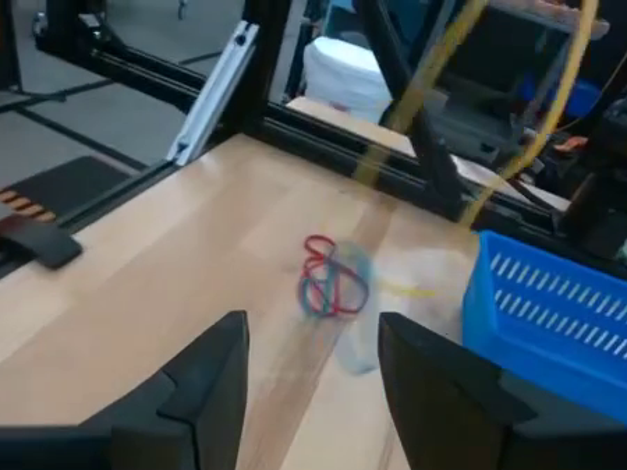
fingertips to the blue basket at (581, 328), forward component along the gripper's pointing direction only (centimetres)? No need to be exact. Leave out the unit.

19

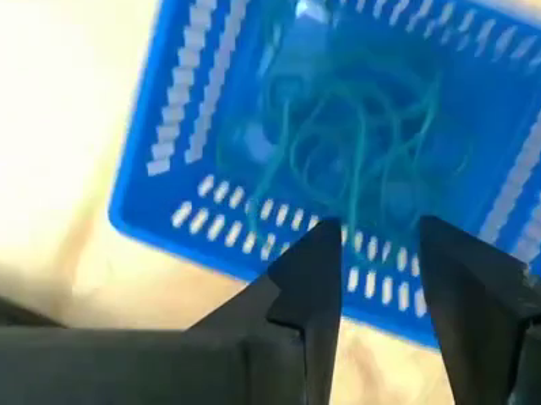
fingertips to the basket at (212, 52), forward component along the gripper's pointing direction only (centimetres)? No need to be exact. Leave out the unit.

7

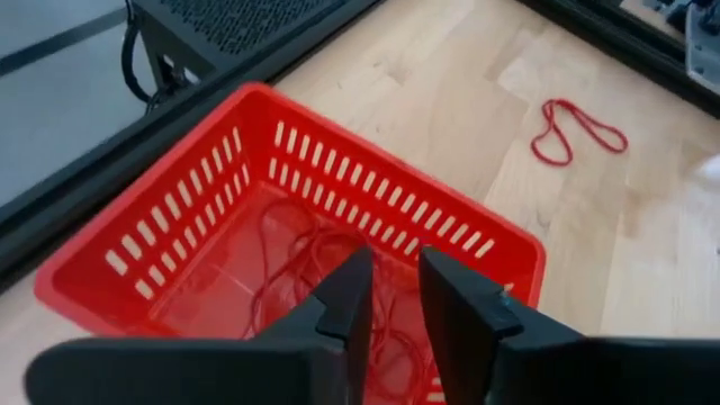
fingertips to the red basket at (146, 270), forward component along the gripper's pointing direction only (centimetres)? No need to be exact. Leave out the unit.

3

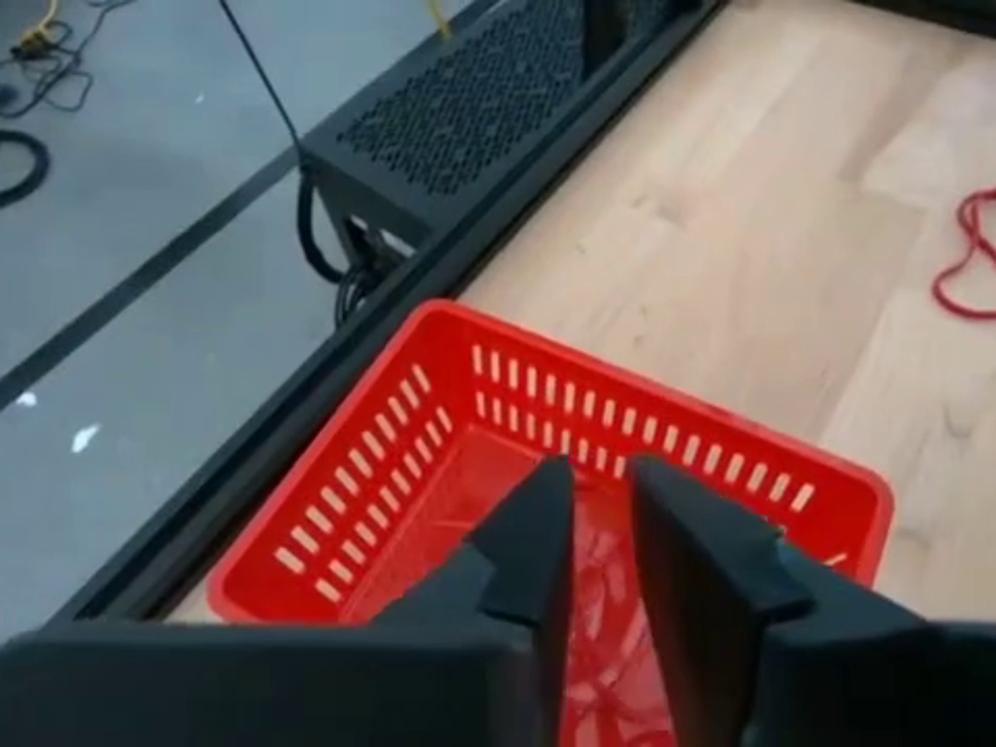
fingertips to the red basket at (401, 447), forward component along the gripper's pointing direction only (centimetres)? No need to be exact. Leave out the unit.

11

